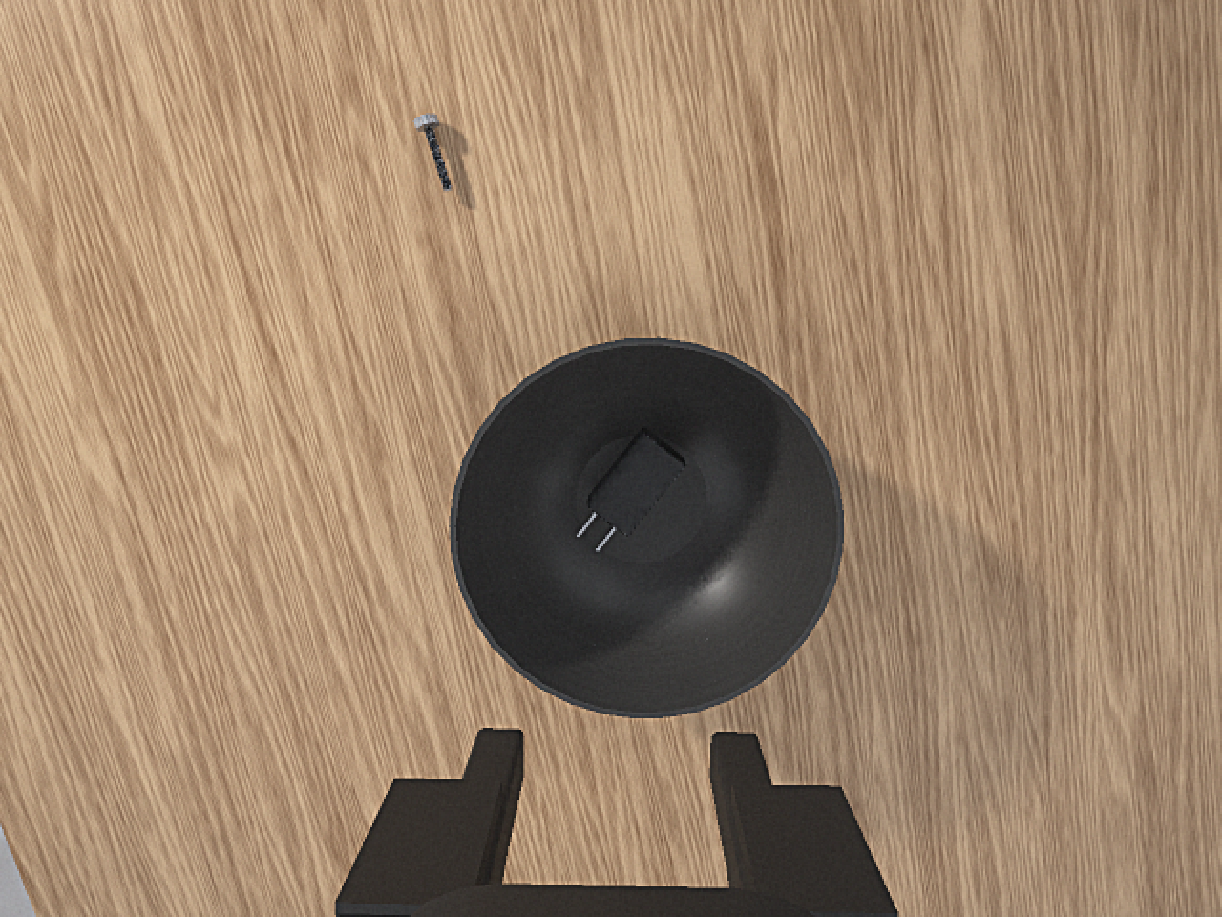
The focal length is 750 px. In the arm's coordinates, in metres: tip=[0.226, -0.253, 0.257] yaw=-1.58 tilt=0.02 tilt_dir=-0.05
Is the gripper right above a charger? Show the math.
Charger: at (634, 484)
Where the gripper would land: (619, 510)
Error right in the picture ≈ 0.007 m
Error up in the picture ≈ 0.014 m
Picture right, in the arm's axes = (cos(yaw), sin(yaw)) = (cos(-1.58), sin(-1.58)) = (-0.009, -1.000)
Picture up, in the arm's axes = (-sin(yaw), cos(yaw)) = (1.000, -0.009)
Move = error right × picture right + error up × picture up = 0.007 × (-0.009, -1.000) + 0.014 × (1.000, -0.009) = (0.014, -0.007) m
New position = tip + move = (0.226, -0.253) + (0.014, -0.007) = (0.240, -0.260) m
Length of the move = √(0.014² + (-0.007)²) = 0.016 m
Lined up (within 0.02 m)? 0.016 < 0.02, so yes
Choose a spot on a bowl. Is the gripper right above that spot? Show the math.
Bowl: at (684, 566)
Where the gripper would land: (619, 510)
Error right in the picture ≈ 0.035 m
Error up in the picture ≈ -0.038 m
Picture right, in the arm's axes = (cos(yaw), sin(yaw)) = (cos(-1.58), sin(-1.58)) = (-0.009, -1.000)
Picture up, in the arm's axes = (-sin(yaw), cos(yaw)) = (1.000, -0.009)
Move = error right × picture right + error up × picture up = 0.035 × (-0.009, -1.000) + (-0.038) × (1.000, -0.009) = (-0.038, -0.035) m
New position = tip + move = (0.226, -0.253) + (-0.038, -0.035) = (0.188, -0.288) m
Length of the move = √((-0.038)² + (-0.035)²) = 0.052 m
Lined up (within 0.02 m)? 0.052 ≥ 0.02, so no
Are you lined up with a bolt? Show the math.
Bolt: at (428, 127)
Where the gripper would land: (619, 510)
Error right in the picture ≈ -0.097 m
Error up in the picture ≈ 0.188 m
Picture right, in the arm's axes = (cos(yaw), sin(yaw)) = (cos(-1.58), sin(-1.58)) = (-0.009, -1.000)
Picture up, in the arm's axes = (-sin(yaw), cos(yaw)) = (1.000, -0.009)
Move = error right × picture right + error up × picture up = -0.097 × (-0.009, -1.000) + 0.188 × (1.000, -0.009) = (0.189, 0.095) m
New position = tip + move = (0.226, -0.253) + (0.189, 0.095) = (0.415, -0.158) m
Length of the move = √(0.189² + 0.095²) = 0.212 m
Lined up (within 0.02 m)? 0.212 ≥ 0.02, so no
